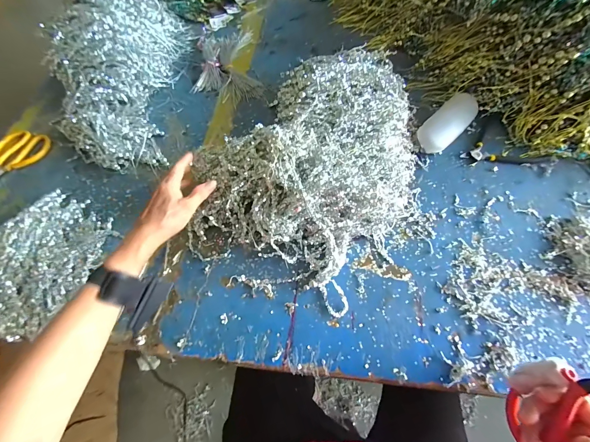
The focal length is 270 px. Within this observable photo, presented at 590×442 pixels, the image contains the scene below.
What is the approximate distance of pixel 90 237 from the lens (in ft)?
1.417

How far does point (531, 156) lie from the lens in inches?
19.50

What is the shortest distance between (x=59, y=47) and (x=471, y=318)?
0.890 metres

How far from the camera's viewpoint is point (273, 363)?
35.3 centimetres

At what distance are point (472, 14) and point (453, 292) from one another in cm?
54.1

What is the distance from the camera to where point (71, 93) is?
577 mm

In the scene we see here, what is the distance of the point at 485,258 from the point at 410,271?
116mm

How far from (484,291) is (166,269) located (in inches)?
18.79

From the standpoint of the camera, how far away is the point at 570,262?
392mm

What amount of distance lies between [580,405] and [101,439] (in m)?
1.112

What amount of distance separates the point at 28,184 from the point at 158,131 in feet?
0.847

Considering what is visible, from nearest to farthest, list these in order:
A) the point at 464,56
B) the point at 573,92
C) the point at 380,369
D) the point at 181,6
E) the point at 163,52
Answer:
the point at 380,369 → the point at 573,92 → the point at 464,56 → the point at 163,52 → the point at 181,6

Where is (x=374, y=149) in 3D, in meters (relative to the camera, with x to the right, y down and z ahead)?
(0.131, -0.118, 0.443)

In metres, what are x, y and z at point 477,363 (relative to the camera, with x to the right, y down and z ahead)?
(0.235, 0.184, 0.346)

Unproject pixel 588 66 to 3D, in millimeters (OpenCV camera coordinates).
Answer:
(470, -248, 430)

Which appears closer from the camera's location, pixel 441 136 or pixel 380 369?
pixel 380 369

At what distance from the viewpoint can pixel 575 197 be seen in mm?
445

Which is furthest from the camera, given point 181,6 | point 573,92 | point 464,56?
point 181,6

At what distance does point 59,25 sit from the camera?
54.1 centimetres

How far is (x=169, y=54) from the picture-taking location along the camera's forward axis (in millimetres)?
659

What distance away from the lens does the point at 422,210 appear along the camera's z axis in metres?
0.451

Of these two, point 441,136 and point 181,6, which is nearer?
point 441,136
